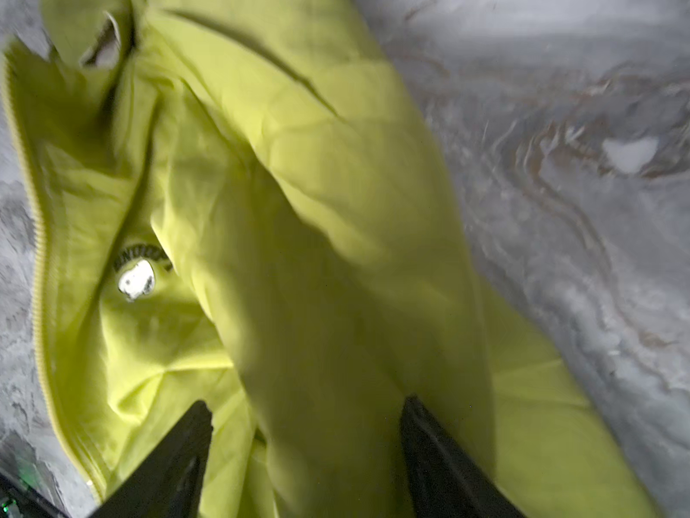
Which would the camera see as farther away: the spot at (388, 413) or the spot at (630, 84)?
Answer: The spot at (630, 84)
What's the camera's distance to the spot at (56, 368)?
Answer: 0.160 m
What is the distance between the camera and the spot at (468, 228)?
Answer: 0.194 m
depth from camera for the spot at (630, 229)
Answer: 0.174 m
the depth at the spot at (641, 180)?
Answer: 0.172 m
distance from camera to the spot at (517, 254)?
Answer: 0.188 m
